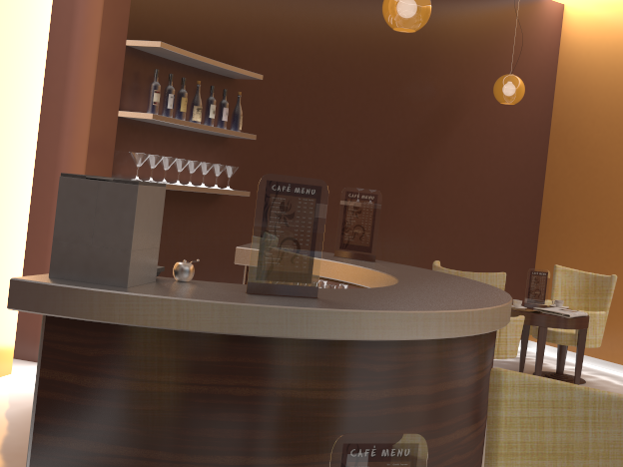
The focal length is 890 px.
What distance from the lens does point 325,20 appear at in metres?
7.44

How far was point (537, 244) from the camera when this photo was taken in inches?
380

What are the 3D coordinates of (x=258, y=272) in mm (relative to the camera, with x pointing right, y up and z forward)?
(-181, -133, 3027)

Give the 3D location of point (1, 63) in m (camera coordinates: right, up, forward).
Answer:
(-1.94, 1.07, 5.56)

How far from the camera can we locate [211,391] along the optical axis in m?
2.82

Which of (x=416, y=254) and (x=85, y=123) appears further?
(x=416, y=254)

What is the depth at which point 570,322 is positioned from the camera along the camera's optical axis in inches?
280

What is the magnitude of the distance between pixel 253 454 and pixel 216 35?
4151 mm

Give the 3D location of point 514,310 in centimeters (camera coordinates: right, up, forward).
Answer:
(165, -63, 720)

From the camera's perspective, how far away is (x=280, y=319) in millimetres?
2799

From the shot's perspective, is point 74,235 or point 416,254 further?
point 416,254

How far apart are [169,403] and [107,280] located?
43 cm

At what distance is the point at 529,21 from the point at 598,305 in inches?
123

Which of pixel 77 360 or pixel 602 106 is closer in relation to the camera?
pixel 77 360

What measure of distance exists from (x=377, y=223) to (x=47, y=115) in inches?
111

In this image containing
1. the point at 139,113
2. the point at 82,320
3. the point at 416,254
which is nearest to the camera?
the point at 82,320

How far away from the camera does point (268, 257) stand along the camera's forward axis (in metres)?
3.03

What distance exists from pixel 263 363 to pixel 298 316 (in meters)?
0.19

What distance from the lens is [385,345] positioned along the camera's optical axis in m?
3.04

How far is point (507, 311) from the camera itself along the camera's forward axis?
12.0 ft

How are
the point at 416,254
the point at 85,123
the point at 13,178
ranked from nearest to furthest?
1. the point at 13,178
2. the point at 85,123
3. the point at 416,254

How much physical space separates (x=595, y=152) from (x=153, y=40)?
5195 millimetres

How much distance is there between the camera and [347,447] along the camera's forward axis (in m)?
1.73
